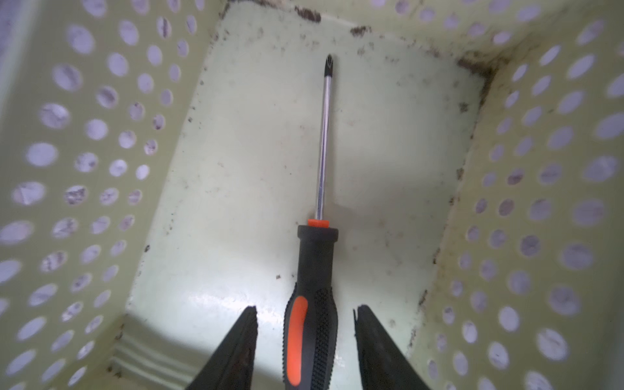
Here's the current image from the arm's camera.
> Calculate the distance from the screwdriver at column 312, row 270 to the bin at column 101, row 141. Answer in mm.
approx. 122 millimetres
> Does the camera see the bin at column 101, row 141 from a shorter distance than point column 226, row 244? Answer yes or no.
yes
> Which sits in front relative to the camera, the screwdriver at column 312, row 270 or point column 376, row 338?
point column 376, row 338
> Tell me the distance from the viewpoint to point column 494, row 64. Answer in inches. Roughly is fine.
approx. 6 inches
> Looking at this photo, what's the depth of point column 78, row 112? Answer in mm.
approx. 92 millimetres
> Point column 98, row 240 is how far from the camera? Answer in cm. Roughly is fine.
approx. 12 centimetres
